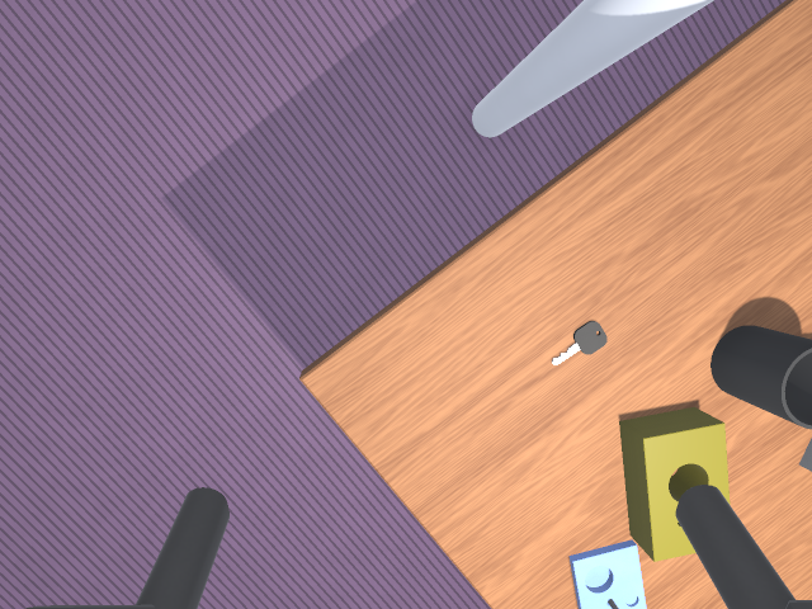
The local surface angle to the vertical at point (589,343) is 90°.
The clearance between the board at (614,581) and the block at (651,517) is 5 millimetres.
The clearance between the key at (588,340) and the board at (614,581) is 180 millimetres.
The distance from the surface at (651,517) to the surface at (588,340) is 154 millimetres.
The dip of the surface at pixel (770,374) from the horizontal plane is 90°.
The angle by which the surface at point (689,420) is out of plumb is 0°.
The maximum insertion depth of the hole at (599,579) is 8 millimetres.
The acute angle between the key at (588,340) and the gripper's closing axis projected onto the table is 33°.
